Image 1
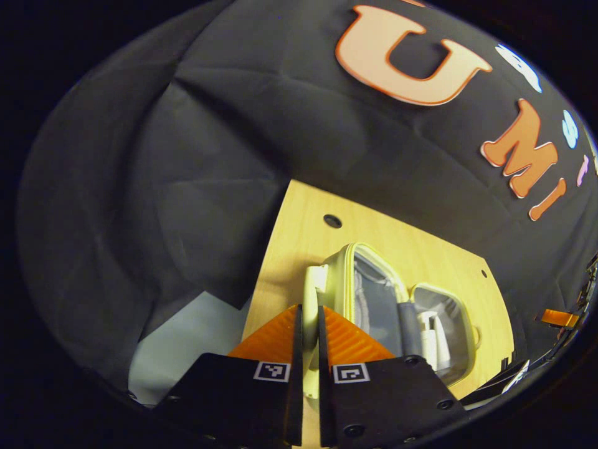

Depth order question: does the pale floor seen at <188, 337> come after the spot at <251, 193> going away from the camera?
Yes
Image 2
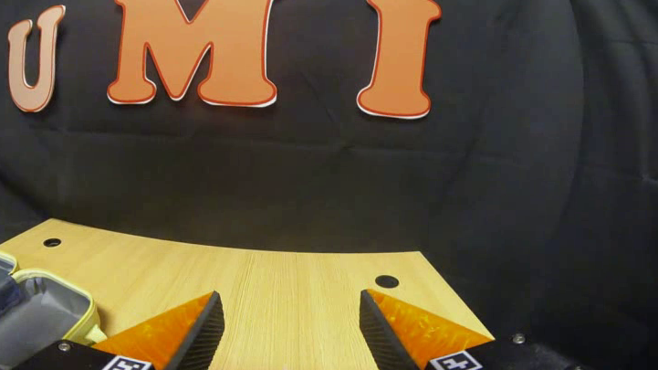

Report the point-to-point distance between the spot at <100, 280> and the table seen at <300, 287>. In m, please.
~0.413 m
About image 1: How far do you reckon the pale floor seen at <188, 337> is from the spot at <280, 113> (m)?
~1.127 m
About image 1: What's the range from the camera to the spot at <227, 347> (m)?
~0.772 m
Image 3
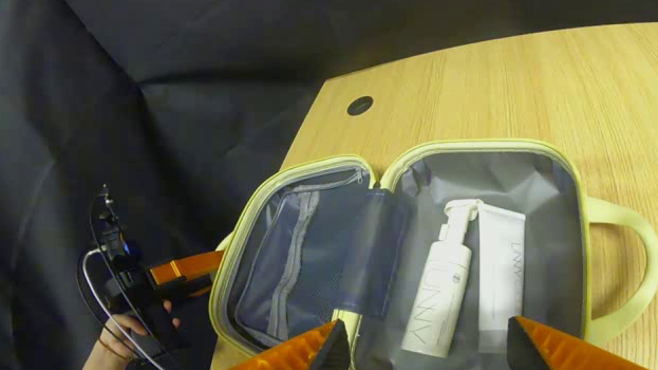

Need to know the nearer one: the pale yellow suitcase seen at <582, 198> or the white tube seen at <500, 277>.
The pale yellow suitcase
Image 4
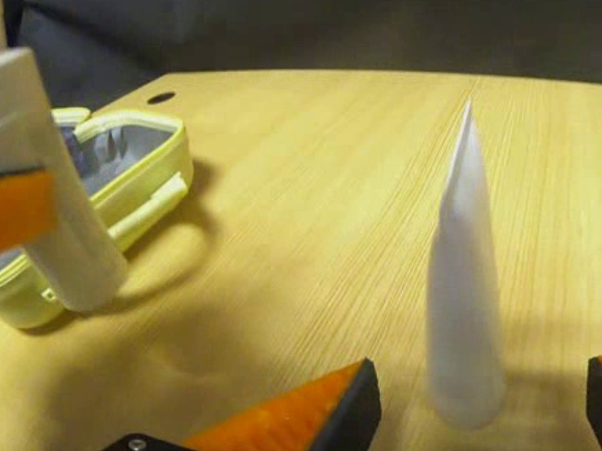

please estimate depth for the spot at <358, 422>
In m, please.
~0.134 m
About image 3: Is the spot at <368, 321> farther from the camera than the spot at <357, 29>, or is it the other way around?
The spot at <357, 29>
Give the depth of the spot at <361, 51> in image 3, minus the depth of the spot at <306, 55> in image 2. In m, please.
0.120 m
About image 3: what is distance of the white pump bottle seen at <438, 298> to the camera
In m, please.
~0.285 m
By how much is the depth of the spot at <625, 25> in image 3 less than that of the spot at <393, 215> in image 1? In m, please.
0.288 m
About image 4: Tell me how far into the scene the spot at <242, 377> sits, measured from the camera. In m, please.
~0.262 m
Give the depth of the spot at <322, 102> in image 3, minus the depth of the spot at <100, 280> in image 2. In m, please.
0.295 m
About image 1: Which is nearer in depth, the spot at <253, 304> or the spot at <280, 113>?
The spot at <253, 304>
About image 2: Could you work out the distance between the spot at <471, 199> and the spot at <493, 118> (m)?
~0.227 m
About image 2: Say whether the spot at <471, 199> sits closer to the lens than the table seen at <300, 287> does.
No
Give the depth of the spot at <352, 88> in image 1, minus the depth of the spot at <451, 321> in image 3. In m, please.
0.079 m
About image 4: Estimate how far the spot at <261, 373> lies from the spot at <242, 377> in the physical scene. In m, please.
~0.013 m
